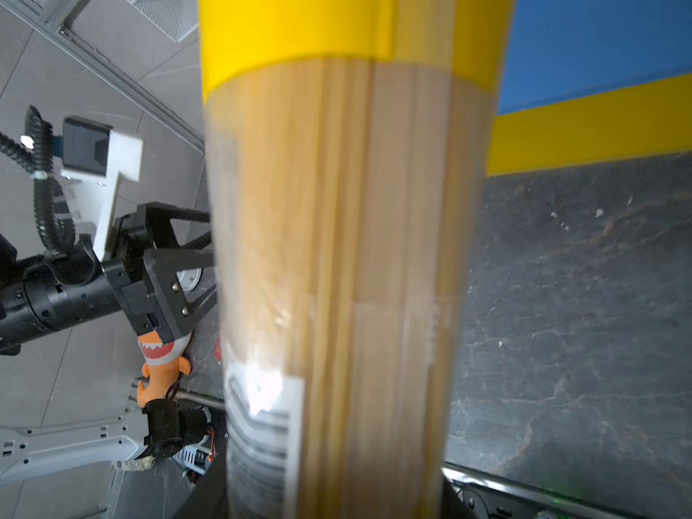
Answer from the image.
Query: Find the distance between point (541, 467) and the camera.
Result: about 365 millimeters
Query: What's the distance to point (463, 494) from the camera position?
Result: about 66 millimeters
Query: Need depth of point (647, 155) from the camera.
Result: about 408 millimeters
